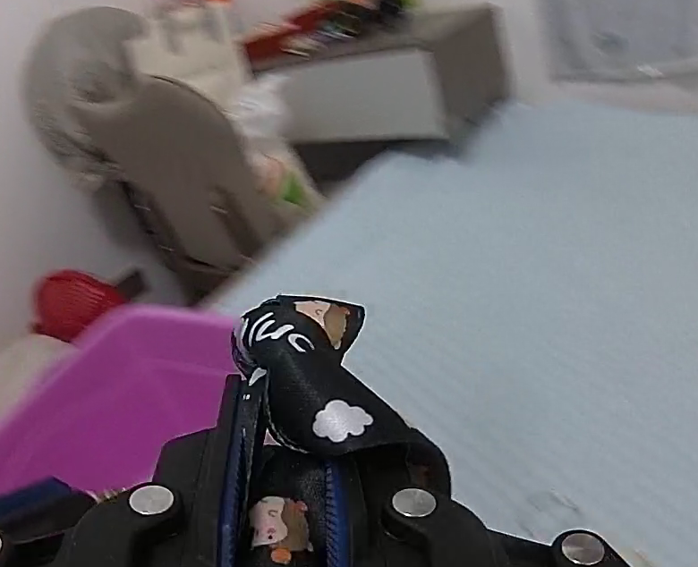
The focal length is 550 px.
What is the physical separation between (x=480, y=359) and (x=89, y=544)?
605 millimetres

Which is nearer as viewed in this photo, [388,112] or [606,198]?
[606,198]

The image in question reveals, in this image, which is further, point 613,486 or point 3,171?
point 3,171

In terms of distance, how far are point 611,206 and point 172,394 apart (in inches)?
28.37

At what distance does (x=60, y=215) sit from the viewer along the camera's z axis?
4.587 feet

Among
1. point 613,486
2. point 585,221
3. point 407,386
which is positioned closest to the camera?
point 613,486

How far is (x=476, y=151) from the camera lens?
113.0 centimetres

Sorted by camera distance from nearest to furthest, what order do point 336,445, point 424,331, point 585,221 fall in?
1. point 336,445
2. point 424,331
3. point 585,221

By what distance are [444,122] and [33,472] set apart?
3.016 feet

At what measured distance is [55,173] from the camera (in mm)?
1369

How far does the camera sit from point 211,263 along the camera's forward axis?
126.1 cm

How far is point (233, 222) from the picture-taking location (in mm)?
1085

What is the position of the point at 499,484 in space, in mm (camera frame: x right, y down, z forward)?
(147, 190, 486)

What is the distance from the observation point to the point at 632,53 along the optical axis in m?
1.096

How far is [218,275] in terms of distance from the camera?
125.0cm

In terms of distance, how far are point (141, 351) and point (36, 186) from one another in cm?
104.7

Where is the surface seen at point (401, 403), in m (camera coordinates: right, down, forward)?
(0.060, 0.135, 0.608)

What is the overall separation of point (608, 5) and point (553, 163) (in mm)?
465

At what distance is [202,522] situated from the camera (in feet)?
0.237

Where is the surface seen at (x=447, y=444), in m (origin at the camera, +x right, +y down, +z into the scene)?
(0.104, 0.165, 0.542)

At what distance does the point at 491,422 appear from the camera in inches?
21.68

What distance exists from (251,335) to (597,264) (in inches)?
27.94

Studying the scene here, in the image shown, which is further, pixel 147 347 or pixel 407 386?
pixel 407 386
